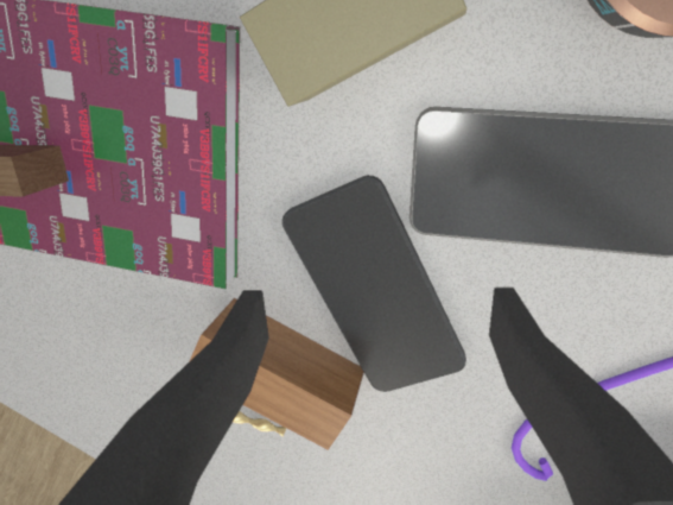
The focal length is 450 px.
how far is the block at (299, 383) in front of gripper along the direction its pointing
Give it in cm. 7.8 cm
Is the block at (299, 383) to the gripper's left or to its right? Left
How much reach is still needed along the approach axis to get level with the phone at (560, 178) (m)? 0.095 m
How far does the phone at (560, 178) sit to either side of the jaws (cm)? 9.8 cm right
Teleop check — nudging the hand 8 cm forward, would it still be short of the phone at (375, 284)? Yes
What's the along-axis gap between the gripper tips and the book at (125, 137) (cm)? 12.8 cm
